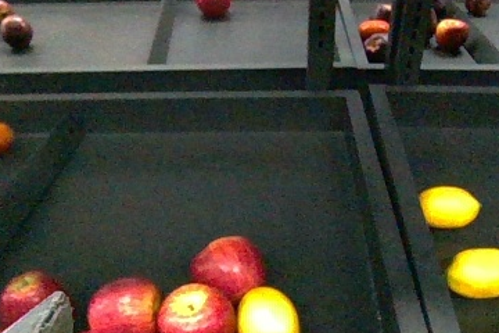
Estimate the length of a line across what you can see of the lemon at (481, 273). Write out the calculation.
Actual span: about 5.6 cm
Opposite edges: (481, 249), (481, 297)
Span in pixels = 297 - 249 = 48 px
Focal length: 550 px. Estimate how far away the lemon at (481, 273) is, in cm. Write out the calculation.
Depth = focal length * actual span / span in pixels = 550 * 5.6 / 48 = 64.2 cm
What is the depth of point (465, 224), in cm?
74.4
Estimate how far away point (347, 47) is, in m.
1.12
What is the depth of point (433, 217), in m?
0.73
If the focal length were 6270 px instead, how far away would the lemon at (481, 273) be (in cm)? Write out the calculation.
Depth = focal length * actual span / span in pixels = 6270 * 5.6 / 48 = 731.5 cm
